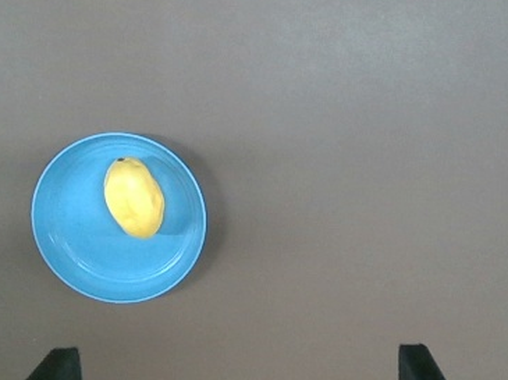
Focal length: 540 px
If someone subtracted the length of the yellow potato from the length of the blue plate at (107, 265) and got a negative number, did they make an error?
Yes.
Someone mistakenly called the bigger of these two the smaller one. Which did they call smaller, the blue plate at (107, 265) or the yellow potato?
The blue plate.
